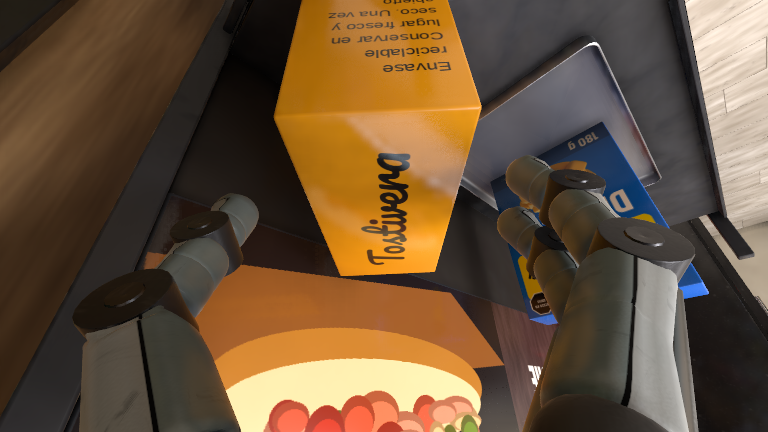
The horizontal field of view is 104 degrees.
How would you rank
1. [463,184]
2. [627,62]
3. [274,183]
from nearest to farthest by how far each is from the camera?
[274,183], [627,62], [463,184]

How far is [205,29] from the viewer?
0.42 metres

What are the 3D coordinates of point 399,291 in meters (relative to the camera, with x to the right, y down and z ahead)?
(0.015, 0.074, 0.296)

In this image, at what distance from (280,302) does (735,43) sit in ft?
8.06

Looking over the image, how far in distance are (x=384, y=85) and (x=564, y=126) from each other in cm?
34.5

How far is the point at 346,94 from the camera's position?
0.344ft

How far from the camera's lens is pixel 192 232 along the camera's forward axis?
0.10 metres

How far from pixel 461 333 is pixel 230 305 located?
24.8 centimetres

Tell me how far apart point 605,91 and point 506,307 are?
0.972 feet

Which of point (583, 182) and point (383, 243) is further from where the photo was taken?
point (383, 243)

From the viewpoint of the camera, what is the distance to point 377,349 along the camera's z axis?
24.9cm

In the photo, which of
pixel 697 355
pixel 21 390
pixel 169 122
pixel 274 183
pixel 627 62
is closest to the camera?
pixel 21 390

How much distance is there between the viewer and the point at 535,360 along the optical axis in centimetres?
43.1

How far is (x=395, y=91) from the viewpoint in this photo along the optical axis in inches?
4.13

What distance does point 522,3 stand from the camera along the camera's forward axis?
25.3cm

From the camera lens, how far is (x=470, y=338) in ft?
1.13

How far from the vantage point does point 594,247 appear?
0.235 feet

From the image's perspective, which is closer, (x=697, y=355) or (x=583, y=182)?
(x=583, y=182)

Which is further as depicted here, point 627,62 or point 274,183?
point 627,62

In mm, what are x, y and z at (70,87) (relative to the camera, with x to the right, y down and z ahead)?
(-289, -119, 278)

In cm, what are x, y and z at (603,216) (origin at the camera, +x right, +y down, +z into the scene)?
(5.6, 0.0, 7.7)

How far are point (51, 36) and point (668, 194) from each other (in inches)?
32.56

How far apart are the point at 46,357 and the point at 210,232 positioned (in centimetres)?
10.5
